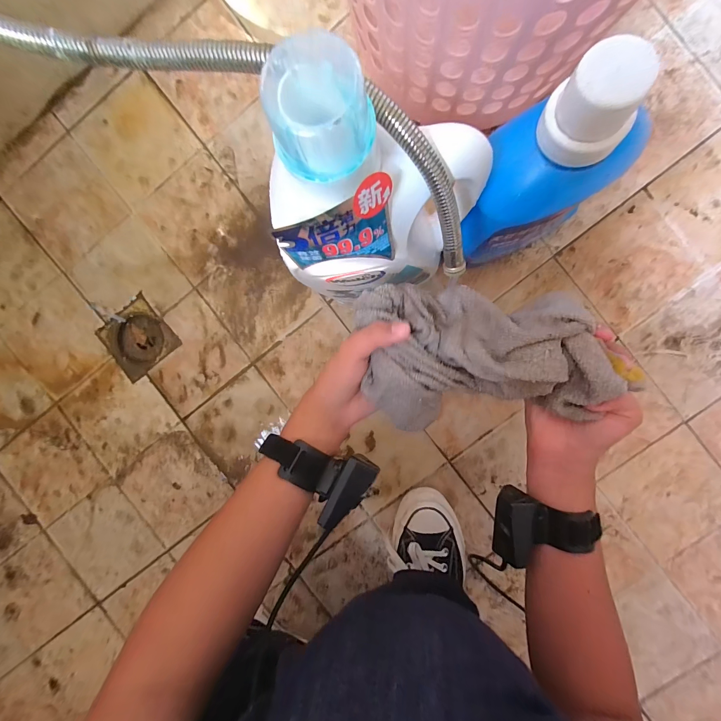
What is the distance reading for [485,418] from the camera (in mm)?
468

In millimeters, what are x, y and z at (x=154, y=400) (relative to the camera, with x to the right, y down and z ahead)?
(-326, 64, 504)

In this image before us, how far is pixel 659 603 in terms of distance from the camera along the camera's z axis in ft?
1.52

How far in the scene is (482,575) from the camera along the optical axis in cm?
48.2

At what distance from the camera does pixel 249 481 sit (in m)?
0.28

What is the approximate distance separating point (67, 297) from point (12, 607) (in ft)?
1.65

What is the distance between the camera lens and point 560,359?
0.841 feet

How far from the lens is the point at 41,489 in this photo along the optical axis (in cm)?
51.4

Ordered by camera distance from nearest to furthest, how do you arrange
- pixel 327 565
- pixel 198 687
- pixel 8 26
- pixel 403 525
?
pixel 8 26 < pixel 198 687 < pixel 403 525 < pixel 327 565

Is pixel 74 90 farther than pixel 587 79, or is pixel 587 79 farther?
pixel 74 90

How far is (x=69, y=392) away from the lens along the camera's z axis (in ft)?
1.68

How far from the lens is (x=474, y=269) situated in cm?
46.3

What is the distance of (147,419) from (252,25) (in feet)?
1.98

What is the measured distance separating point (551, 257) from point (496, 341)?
10.48 inches

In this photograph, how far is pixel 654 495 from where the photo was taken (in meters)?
0.46

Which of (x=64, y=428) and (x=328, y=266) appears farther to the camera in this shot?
(x=64, y=428)

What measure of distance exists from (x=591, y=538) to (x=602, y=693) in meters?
0.12

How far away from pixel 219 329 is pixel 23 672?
65.0 cm

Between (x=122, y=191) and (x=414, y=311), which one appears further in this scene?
(x=122, y=191)

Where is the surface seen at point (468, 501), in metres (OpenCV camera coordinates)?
(0.163, 0.213, 0.480)

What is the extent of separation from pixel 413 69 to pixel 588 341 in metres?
0.34

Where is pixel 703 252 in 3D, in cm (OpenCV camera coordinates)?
(47.3, -14.9, 44.0)

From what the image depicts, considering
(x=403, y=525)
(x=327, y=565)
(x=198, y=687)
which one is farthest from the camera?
(x=327, y=565)
